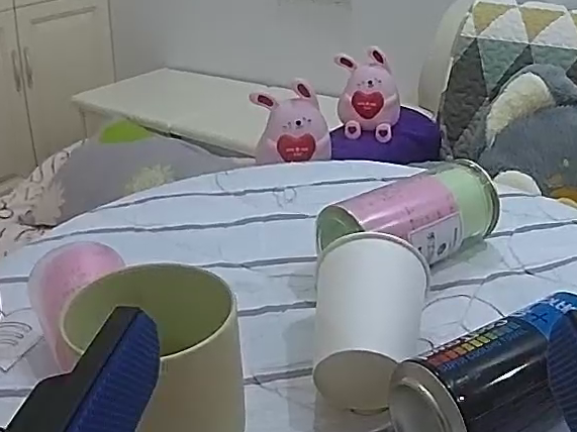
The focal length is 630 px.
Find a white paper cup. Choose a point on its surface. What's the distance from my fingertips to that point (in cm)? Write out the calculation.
Where the fingertips would meet: at (358, 326), depth ~ 12.9 cm
White paper cup: at (370, 278), depth ~ 34.3 cm
Ahead = object depth - fingertip depth = 34.3 - 12.9 = 21.4 cm
Right of the fingertips ~ 0.9 cm
Down from the fingertips ~ 3.2 cm
Total distance = sqrt(ahead**2 + right**2 + down**2) = sqrt(21.4**2 + 0.9**2 + 3.2**2) = 21.7 cm
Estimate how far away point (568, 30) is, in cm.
112.0
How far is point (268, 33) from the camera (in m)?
1.691
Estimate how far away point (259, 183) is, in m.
0.590
